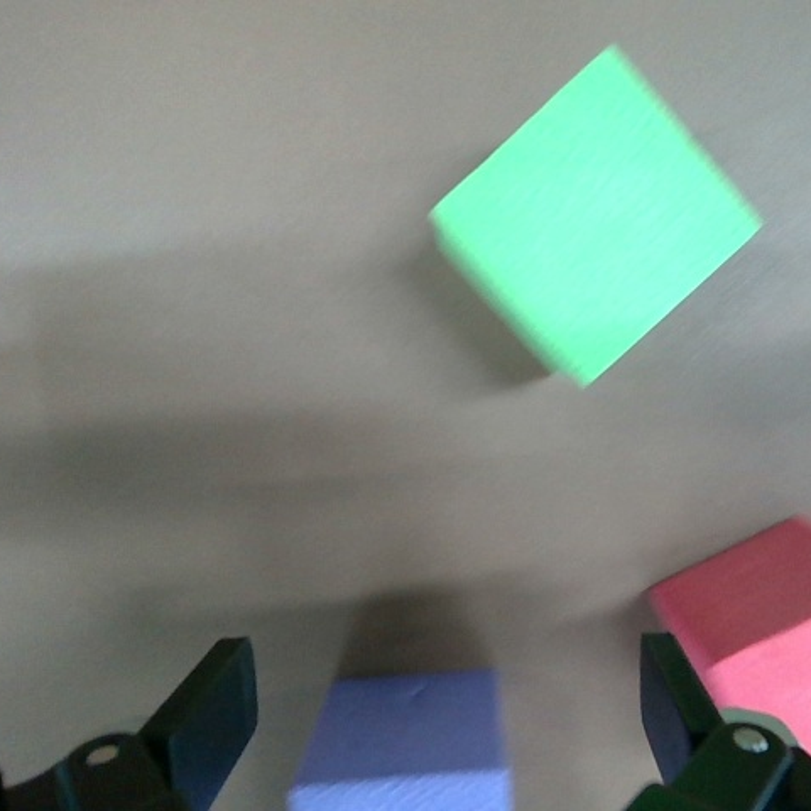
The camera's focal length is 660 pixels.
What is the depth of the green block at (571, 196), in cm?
16.6
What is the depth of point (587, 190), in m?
0.16
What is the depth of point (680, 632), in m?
0.21
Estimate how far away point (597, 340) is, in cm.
16.8
